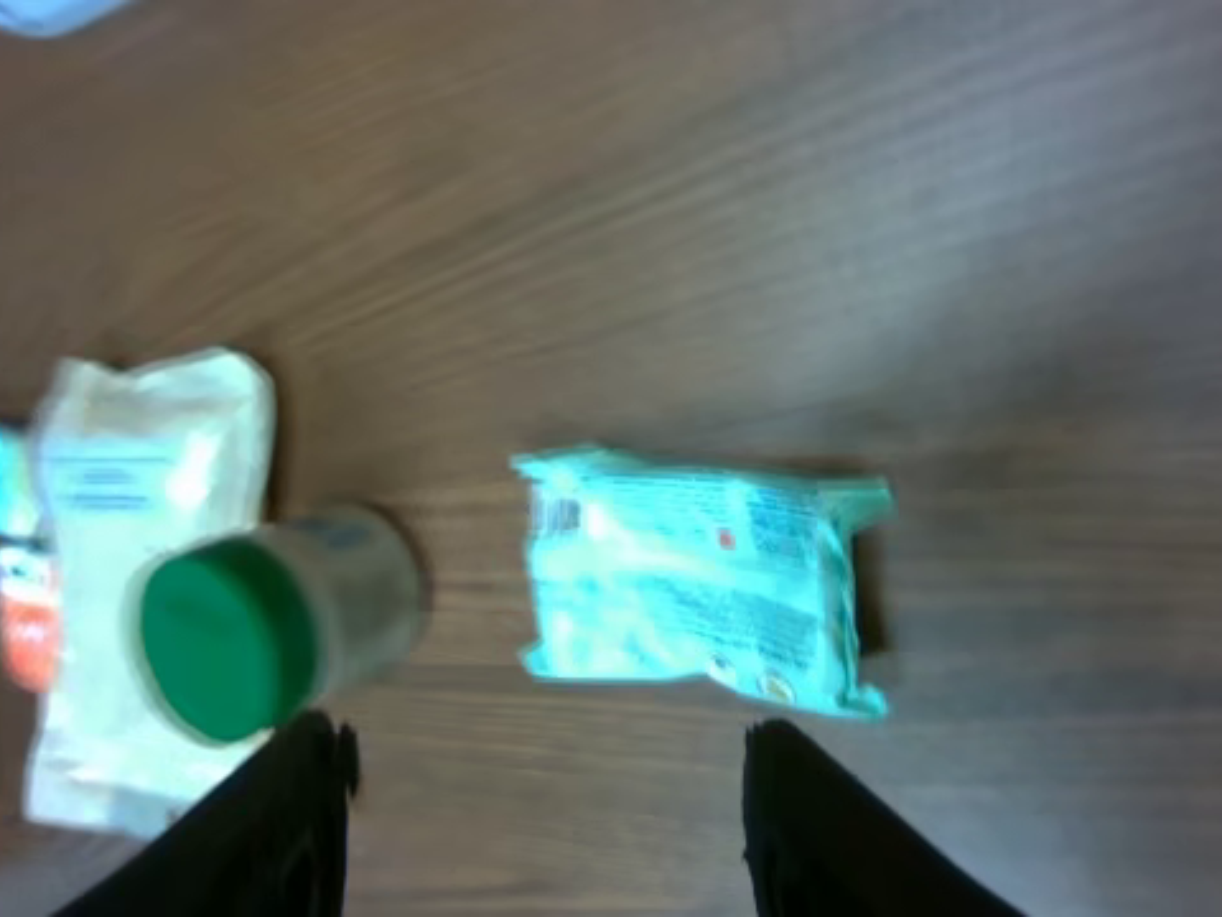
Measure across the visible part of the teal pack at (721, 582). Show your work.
True size ≈ 10.5 cm
Edges: (527, 560), (853, 597)
Apparent size = sqrt((853 - 527)^2 + (597 - 560)^2) = 328 px
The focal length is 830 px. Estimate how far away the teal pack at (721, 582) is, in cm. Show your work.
Depth = focal length * true size / apparent size = 830 * 10.5 / 328 = 26.6 cm
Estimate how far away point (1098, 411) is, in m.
0.223
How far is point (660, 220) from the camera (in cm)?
26.7
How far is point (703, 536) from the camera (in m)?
0.251
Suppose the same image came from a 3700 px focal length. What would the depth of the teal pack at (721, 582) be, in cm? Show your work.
Depth = focal length * true size / apparent size = 3700 * 10.5 / 328 = 118.4 cm
